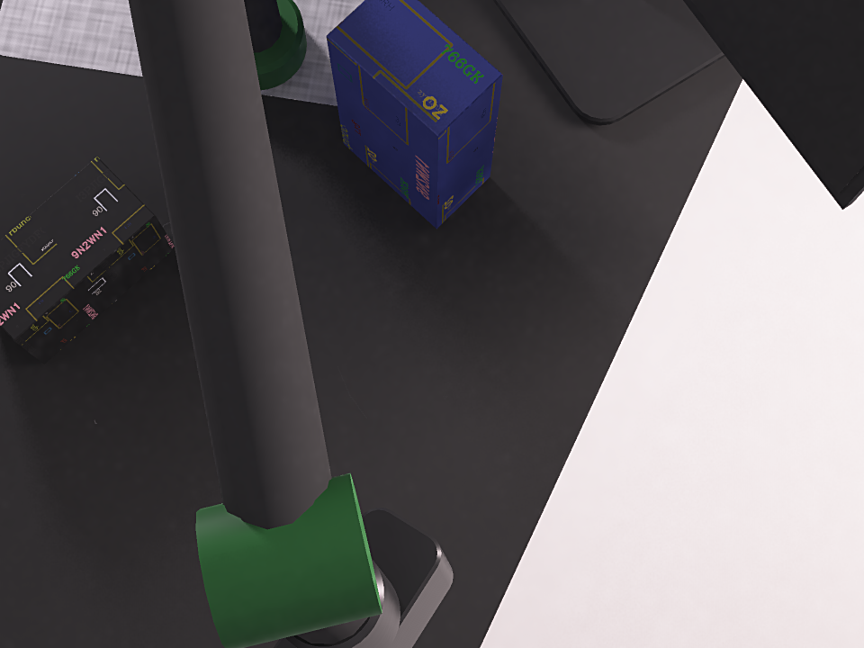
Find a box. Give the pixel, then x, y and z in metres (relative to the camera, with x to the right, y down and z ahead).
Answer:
[415, 103], at (-0.010, -0.135, 0.796)

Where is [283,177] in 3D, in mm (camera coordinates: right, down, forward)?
(-111, -110, 971)

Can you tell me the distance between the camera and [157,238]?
920mm

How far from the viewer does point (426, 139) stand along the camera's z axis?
0.815 meters

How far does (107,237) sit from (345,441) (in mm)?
218

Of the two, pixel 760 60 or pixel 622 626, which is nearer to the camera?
pixel 760 60

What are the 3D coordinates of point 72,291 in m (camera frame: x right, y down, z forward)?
(-0.244, -0.022, 0.876)

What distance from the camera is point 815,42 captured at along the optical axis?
77.9 cm

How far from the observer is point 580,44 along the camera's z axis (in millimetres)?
988

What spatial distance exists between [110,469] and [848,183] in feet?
1.770

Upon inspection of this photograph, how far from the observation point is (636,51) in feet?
3.238

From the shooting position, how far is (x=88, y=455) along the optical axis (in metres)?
0.917

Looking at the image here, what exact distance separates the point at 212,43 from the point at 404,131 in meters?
0.356

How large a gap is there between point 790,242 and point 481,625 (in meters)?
1.180

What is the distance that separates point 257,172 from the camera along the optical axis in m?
0.495

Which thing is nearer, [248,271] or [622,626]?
[248,271]

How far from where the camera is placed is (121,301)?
946mm

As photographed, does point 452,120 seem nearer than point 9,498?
Yes
